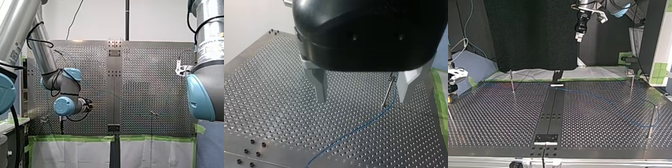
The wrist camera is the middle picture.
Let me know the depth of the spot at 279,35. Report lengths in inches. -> The distance from the camera to the spot at 279,35 is 42.1 inches.
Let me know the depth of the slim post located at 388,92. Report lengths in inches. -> The distance from the camera to the slim post located at 388,92 is 28.0 inches.
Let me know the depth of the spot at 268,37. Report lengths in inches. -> The distance from the camera to the spot at 268,37 is 40.7 inches.
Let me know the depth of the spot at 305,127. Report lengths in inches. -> The distance from the camera to the spot at 305,127 is 24.0 inches.
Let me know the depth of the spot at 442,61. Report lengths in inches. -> The distance from the camera to the spot at 442,61 is 46.8 inches.
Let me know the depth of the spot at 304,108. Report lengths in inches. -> The distance from the camera to the spot at 304,108 is 26.6 inches.
